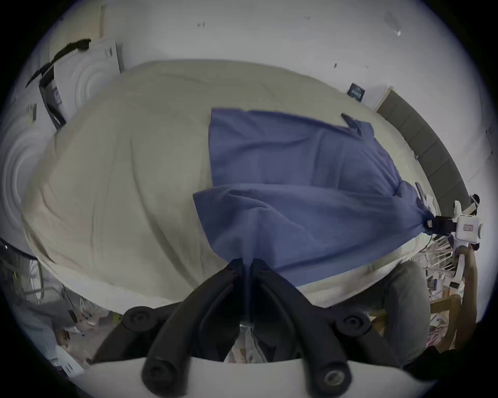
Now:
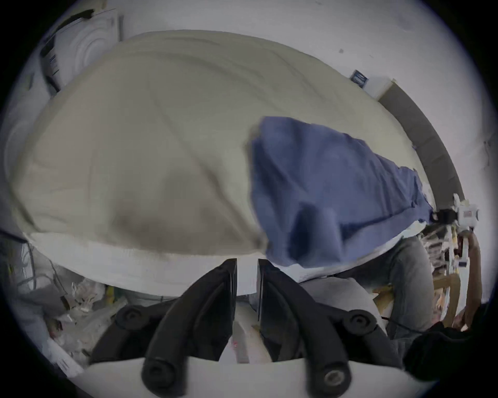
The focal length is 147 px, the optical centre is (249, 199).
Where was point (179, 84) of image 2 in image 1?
[156, 145]
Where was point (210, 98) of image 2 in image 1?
[181, 163]
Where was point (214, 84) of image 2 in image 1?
[187, 142]
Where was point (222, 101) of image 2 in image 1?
[192, 165]
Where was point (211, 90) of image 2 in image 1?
[183, 150]
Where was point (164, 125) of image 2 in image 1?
[142, 196]
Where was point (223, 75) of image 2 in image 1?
[198, 127]
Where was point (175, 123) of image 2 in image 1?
[151, 195]
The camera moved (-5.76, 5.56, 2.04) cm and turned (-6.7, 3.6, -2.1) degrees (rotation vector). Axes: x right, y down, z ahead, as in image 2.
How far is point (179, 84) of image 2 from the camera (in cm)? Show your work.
Same point in image 1: (156, 145)
Lens distortion: too large to triangulate
Estimated depth: about 16.2 cm
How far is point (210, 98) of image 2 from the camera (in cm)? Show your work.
Same point in image 1: (181, 163)
Lens distortion: too large to triangulate
Estimated depth: about 16.4 cm
